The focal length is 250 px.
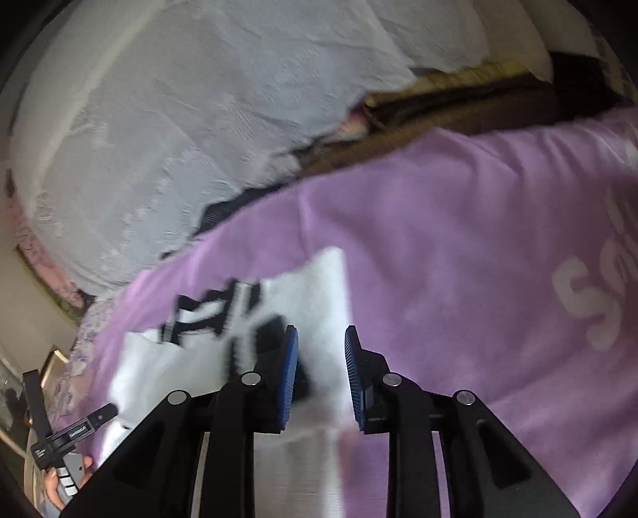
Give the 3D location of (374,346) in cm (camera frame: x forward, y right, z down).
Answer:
(16.3, 3.7, 5.4)

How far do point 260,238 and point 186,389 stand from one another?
217mm

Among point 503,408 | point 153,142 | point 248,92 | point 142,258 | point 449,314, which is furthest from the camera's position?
point 142,258

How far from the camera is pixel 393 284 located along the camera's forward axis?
189mm

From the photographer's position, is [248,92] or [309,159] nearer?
[248,92]

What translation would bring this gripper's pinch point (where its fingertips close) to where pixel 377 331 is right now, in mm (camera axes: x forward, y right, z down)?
(41, 40, 8)

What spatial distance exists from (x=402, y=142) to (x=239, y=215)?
0.342 metres

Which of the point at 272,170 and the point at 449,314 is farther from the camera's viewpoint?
the point at 272,170

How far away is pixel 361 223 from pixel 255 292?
0.458 ft

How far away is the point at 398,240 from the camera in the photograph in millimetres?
208

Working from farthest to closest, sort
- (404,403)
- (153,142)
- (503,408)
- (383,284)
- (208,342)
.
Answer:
(153,142)
(208,342)
(383,284)
(503,408)
(404,403)

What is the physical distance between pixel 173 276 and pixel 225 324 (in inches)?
8.98

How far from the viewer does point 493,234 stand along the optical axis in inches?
6.27

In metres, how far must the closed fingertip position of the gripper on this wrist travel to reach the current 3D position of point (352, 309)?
0.067

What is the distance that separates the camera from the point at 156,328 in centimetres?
33.3

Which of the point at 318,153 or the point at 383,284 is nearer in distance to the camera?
the point at 383,284

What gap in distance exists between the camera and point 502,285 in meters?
0.136

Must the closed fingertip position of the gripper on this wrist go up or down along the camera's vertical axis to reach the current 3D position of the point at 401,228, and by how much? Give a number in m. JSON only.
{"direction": "up", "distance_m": 0.074}

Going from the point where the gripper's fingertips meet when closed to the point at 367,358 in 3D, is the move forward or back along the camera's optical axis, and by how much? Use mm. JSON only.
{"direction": "back", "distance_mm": 37}

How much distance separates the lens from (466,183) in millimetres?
195

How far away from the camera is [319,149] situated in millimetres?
478

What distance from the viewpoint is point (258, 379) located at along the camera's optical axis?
75mm

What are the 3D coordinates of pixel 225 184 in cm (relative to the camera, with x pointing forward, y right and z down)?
(54.0, -23.1, -20.8)

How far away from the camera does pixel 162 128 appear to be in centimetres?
43.2

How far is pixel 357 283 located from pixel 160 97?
2.015ft

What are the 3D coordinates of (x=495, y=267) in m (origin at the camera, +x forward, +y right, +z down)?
(0.146, 0.128, -0.002)

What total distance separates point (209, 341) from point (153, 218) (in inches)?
20.91
